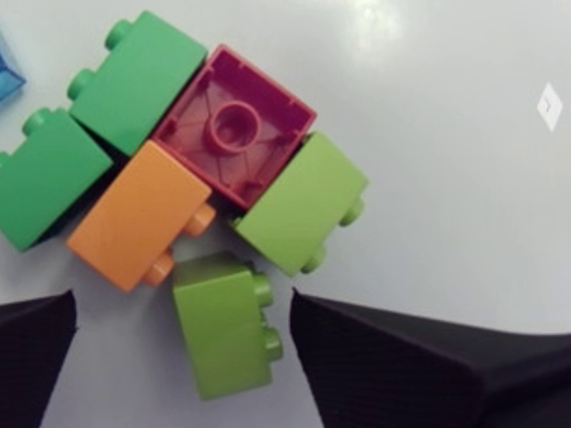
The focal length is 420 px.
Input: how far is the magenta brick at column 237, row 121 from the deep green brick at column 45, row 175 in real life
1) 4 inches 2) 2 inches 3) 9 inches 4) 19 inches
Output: 2
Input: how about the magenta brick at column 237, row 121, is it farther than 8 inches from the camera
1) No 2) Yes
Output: 1
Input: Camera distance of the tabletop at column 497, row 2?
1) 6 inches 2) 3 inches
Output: 1
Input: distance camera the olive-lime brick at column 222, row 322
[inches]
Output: 4 inches.
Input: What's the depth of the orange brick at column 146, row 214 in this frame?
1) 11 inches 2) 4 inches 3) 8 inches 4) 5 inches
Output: 2
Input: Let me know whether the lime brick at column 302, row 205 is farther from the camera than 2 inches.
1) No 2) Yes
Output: 2
